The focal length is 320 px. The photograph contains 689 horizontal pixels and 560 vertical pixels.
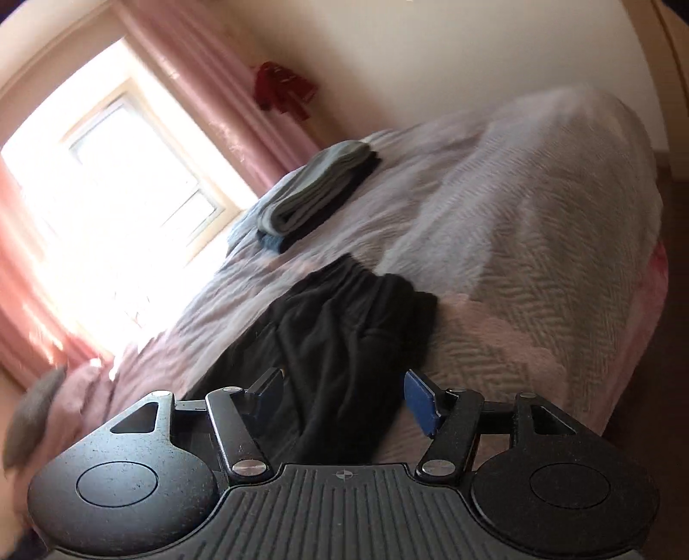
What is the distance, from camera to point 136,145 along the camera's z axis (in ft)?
7.313

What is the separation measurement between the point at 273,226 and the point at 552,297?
548 mm

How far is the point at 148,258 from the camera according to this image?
2.478m

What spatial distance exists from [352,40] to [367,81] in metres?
0.310

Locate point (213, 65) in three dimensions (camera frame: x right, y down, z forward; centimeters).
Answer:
(-86.8, -156.0, 164.4)

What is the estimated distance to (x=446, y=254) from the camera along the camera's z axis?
252 millimetres

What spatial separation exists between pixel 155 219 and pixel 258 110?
134.8cm

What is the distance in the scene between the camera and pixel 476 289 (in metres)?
0.199

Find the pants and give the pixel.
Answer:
[345,336]

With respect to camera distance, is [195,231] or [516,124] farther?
[195,231]

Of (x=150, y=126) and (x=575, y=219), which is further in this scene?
(x=150, y=126)

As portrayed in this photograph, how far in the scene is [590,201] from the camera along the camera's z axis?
18.4cm

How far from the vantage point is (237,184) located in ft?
7.367

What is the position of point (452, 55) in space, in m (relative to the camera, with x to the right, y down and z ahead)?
(0.552, -1.175, 1.181)

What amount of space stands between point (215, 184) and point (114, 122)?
1.235 metres

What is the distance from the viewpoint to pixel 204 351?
1.843ft

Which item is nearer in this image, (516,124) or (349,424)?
(349,424)

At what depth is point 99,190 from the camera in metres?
2.072
